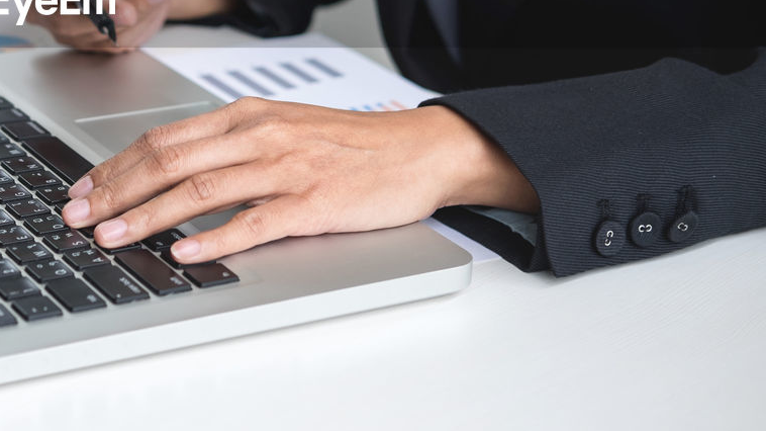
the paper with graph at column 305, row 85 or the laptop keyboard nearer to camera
The laptop keyboard.
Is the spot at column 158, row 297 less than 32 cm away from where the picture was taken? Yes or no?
No.
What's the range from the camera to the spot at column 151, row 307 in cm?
66 cm.
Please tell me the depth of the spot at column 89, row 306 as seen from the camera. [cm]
65 cm.
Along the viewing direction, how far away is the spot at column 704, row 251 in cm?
75 cm.
